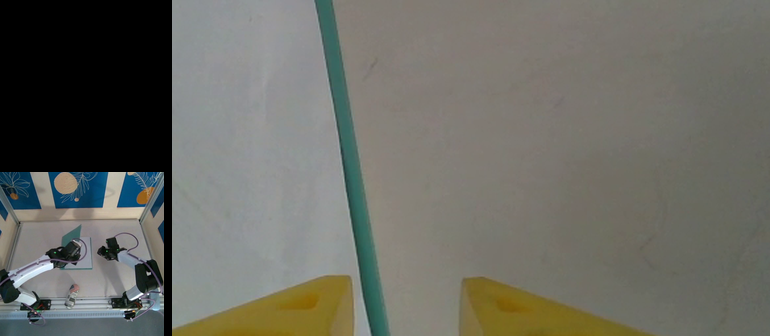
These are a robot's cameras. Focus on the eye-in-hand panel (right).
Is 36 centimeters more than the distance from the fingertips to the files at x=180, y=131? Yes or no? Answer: yes
